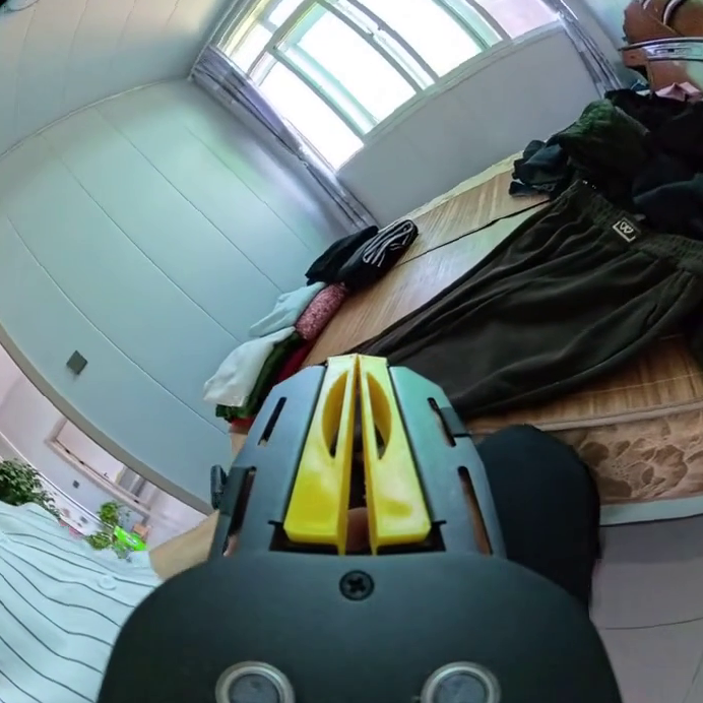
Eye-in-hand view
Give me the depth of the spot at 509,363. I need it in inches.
14.6 inches
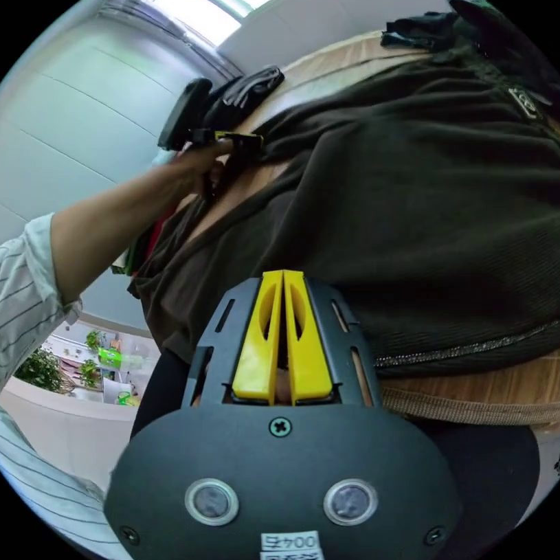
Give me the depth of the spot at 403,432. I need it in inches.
1.5 inches
